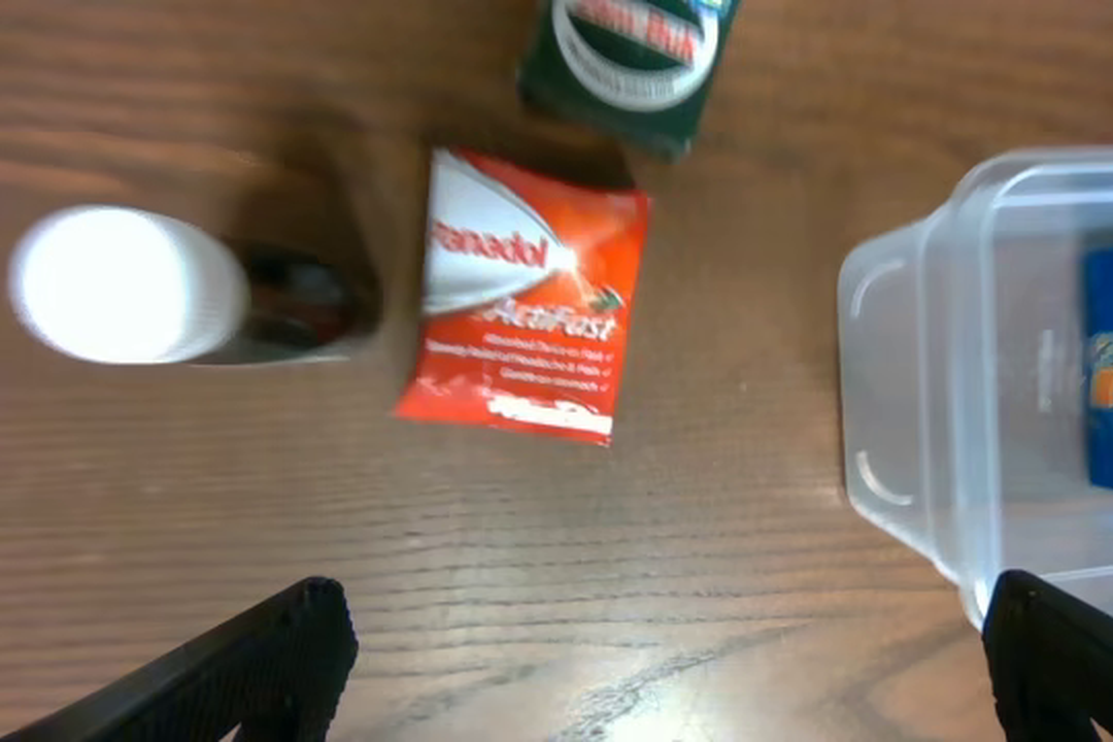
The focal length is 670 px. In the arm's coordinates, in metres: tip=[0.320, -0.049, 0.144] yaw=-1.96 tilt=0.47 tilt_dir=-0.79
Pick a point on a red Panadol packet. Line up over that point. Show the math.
Red Panadol packet: pixel (534, 238)
Going straight down, the gripper lands at: (567, 452)
Gap right in the picture: about -0.013 m
Gap up in the picture: about 0.072 m
Picture right, in the arm's axes = (cos(yaw), sin(yaw)) = (cos(-1.96), sin(-1.96)) = (-0.379, -0.925)
Picture up, in the arm's axes = (-sin(yaw), cos(yaw)) = (0.925, -0.379)
Move = gap right * picture right + gap up * picture up = -0.013 * (-0.379, -0.925) + 0.072 * (0.925, -0.379) = (0.072, -0.015) m
Goal = tip + move = (0.320, -0.049) + (0.072, -0.015) = (0.392, -0.064) m
Length of the move = sqrt(0.072^2 + (-0.015)^2) = 0.074 m
Lined up to begin with (within 0.02 m)? 0.074 >= 0.02, so no
